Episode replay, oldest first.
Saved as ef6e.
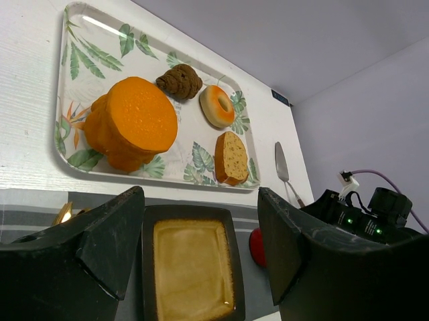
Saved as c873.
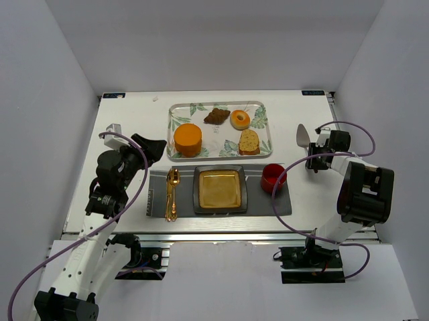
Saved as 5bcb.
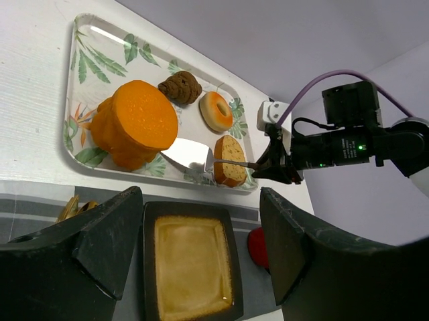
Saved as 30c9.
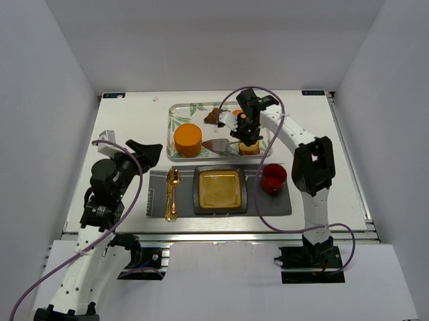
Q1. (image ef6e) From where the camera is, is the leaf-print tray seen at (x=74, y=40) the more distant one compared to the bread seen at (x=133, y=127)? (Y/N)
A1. Y

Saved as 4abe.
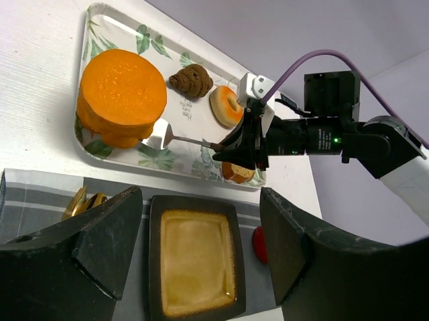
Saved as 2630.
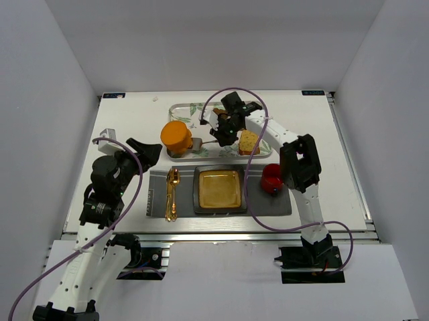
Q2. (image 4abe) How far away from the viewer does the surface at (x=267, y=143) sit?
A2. Roughly 391 mm

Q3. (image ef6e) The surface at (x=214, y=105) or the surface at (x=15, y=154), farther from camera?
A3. The surface at (x=214, y=105)

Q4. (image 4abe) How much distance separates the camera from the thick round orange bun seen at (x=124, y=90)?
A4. Roughly 323 mm

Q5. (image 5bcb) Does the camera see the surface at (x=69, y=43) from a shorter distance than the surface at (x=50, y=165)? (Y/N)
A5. N

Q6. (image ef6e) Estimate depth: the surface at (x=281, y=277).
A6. Roughly 100 mm

